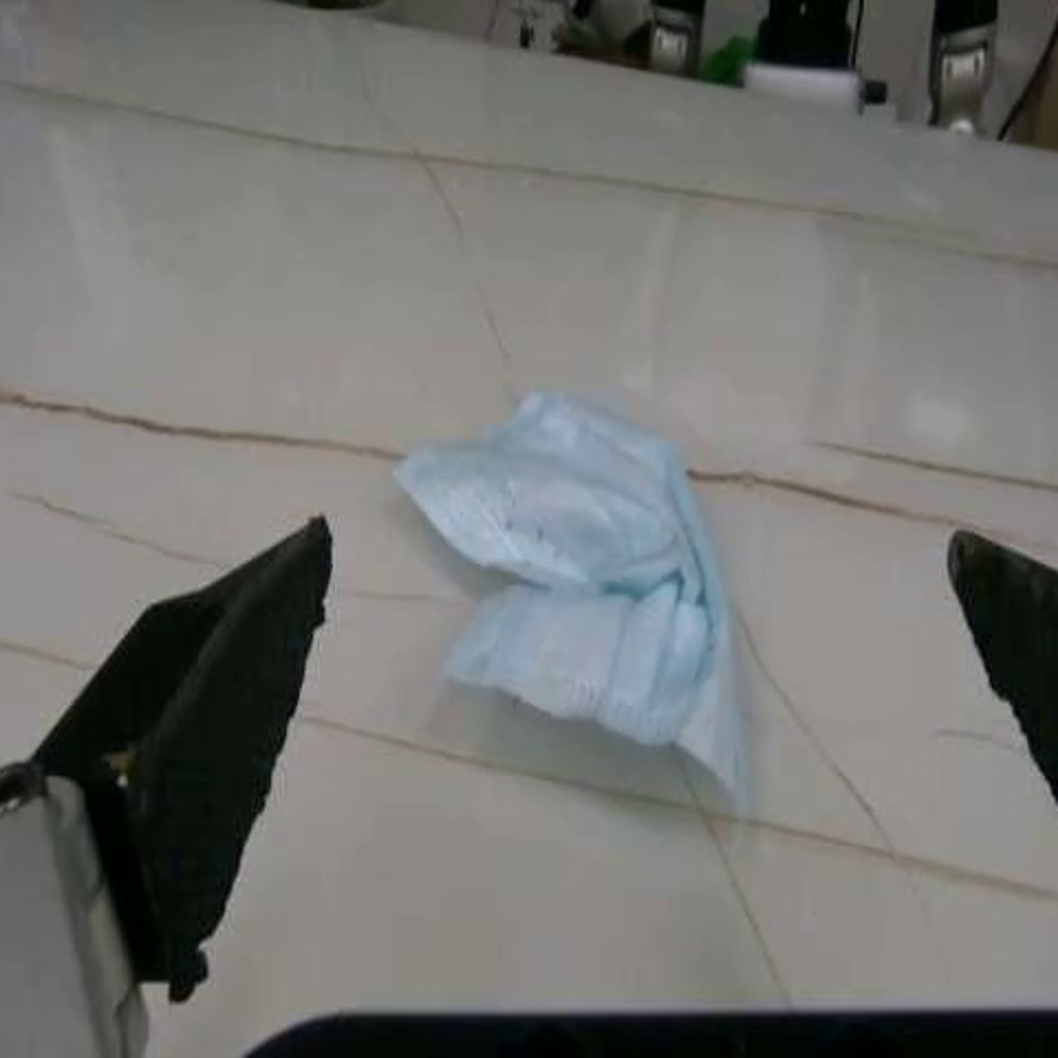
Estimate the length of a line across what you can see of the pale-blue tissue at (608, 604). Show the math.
Actual size: about 8.8 cm
Opposite edges: (455, 646), (718, 575)
Apparent size = sqrt((718 - 455)^2 + (646 - 575)^2) = 272 px
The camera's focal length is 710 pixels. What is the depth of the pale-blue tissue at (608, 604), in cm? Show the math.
Depth = focal length * actual size / apparent size = 710 * 8.8 / 272 = 23.0 cm
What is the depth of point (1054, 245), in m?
0.48
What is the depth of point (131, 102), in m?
0.61
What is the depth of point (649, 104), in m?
0.68
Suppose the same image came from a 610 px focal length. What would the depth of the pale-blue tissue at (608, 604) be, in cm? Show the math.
Depth = focal length * actual size / apparent size = 610 * 8.8 / 272 = 19.7 cm
